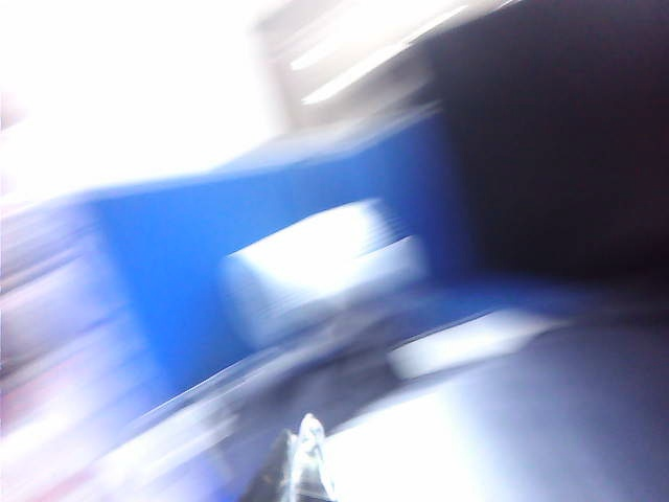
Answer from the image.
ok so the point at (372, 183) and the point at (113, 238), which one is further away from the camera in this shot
point at (372, 183)
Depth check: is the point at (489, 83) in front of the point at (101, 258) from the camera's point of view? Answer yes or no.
Yes
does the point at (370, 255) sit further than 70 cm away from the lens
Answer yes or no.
Yes
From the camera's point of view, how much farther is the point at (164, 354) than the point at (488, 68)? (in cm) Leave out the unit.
29.4
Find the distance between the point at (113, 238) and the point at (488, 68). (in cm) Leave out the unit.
64.9
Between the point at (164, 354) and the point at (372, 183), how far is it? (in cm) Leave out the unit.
59.9
